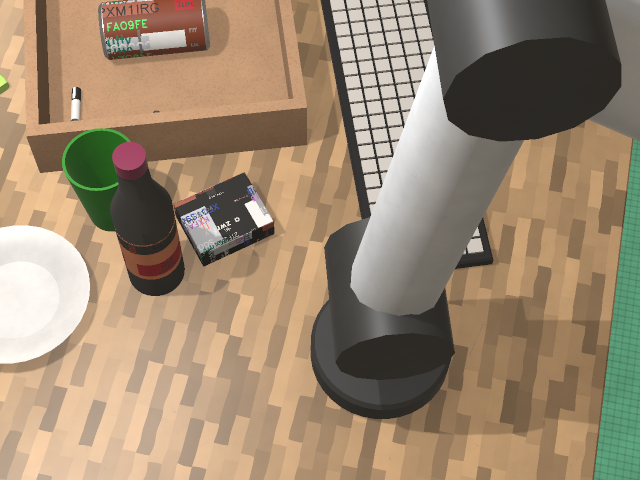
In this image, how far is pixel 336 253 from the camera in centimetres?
110.5

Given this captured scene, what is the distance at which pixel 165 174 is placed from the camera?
52.45 inches

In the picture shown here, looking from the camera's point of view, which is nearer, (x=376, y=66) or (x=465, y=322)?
(x=465, y=322)

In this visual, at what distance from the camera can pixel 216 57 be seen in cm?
140.5

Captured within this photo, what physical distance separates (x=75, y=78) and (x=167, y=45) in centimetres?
11.7

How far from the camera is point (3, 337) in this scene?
1233 millimetres

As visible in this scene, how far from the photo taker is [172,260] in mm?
1214

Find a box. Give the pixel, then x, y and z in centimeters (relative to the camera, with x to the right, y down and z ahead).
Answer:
(224, 219), at (-10.2, -2.2, 127.3)

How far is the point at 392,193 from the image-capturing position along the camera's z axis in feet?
3.019

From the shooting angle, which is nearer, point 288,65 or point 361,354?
point 361,354

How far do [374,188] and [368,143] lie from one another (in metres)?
0.058

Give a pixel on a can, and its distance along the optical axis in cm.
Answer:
(152, 27), 135.1 cm

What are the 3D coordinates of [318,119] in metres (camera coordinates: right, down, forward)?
(-0.002, -0.138, 1.369)

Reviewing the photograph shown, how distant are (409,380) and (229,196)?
28.3cm

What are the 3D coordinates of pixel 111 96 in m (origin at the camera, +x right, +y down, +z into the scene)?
(-0.240, -0.165, 1.377)

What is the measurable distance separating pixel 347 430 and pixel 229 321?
0.170m

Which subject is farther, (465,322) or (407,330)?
(465,322)

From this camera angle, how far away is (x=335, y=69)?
54.59 inches

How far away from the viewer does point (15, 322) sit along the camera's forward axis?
1.241 meters
